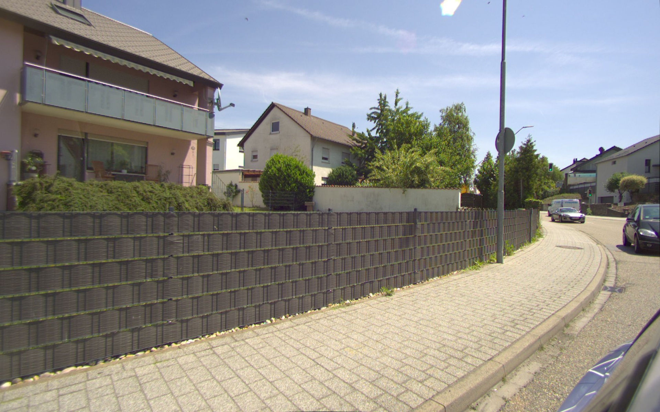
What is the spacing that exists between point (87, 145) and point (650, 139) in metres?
63.5

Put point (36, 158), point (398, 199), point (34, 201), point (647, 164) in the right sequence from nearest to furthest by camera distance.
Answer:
point (34, 201)
point (36, 158)
point (398, 199)
point (647, 164)

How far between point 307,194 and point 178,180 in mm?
8269

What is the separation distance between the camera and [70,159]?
17727mm

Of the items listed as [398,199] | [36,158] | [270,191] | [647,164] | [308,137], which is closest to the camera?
[36,158]

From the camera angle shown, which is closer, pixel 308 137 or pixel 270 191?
pixel 270 191

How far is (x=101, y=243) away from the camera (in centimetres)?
287

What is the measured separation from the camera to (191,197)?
13994mm

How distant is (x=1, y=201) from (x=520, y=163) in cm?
2482

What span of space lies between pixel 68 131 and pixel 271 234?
46.4ft

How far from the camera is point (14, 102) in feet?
37.9

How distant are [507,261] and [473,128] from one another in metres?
29.8

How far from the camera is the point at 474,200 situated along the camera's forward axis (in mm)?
41490

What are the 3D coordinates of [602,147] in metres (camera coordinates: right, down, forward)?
(58.64, -11.16, 72.22)

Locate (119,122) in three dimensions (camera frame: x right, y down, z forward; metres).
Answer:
(-8.48, -3.15, 14.02)

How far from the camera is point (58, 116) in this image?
1317 cm

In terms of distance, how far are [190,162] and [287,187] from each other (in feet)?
20.5

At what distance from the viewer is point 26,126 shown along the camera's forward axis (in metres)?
12.7

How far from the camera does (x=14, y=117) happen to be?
11568 millimetres

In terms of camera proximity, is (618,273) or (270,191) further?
(270,191)

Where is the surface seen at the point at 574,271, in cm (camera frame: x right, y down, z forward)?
(526, 140, 720)

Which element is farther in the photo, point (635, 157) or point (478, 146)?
point (635, 157)

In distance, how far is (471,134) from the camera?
35102 millimetres
